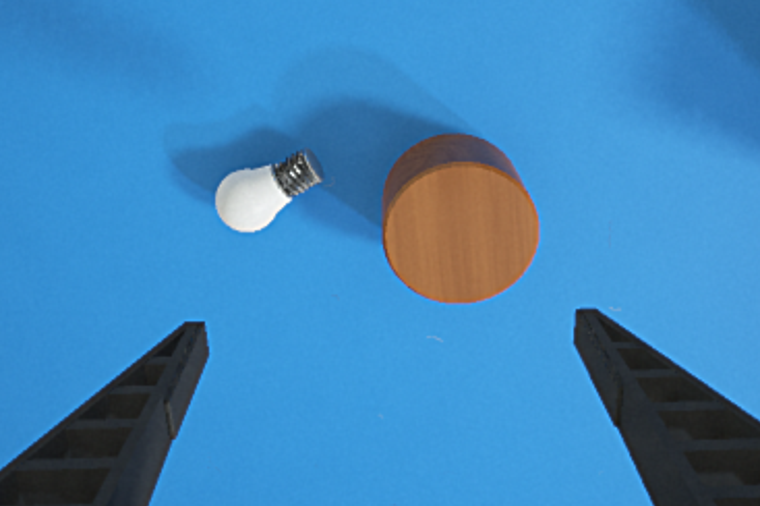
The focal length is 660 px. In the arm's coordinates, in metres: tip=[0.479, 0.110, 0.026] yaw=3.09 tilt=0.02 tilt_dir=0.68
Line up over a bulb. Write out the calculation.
Bulb: at (266, 189)
Where the gripper would land: (389, 221)
Gap right in the picture ~ -0.035 m
Gap up in the picture ~ 0.006 m
Picture right, in the arm's axes = (cos(yaw), sin(yaw)) = (cos(3.09), sin(3.09)) = (-0.999, 0.052)
Picture up, in the arm's axes = (-sin(yaw), cos(yaw)) = (-0.052, -0.999)
Move = gap right * picture right + gap up * picture up = -0.035 * (-0.999, 0.052) + 0.006 * (-0.052, -0.999) = (0.035, -0.008) m
New position = tip + move = (0.479, 0.110) + (0.035, -0.008) = (0.514, 0.102) m
Length of the move = sqrt(0.035**2 + (-0.008)**2) = 0.036 m
Lined up before the move (within 0.02 m)? 0.036 >= 0.02, so no
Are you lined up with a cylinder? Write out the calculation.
Cylinder: at (458, 220)
Where the gripper would land: (389, 221)
Gap right in the picture ~ 0.020 m
Gap up in the picture ~ 0.000 m
Picture right, in the arm's axes = (cos(yaw), sin(yaw)) = (cos(3.09), sin(3.09)) = (-0.999, 0.052)
Picture up, in the arm's axes = (-sin(yaw), cos(yaw)) = (-0.052, -0.999)
Move = gap right * picture right + gap up * picture up = 0.020 * (-0.999, 0.052) + 0.000 * (-0.052, -0.999) = (-0.020, 0.001) m
New position = tip + move = (0.479, 0.110) + (-0.020, 0.001) = (0.459, 0.111) m
Length of the move = sqrt((-0.020)**2 + 0.001**2) = 0.02002 m
Lined up (within 0.02 m)? 0.02002 >= 0.02, so no
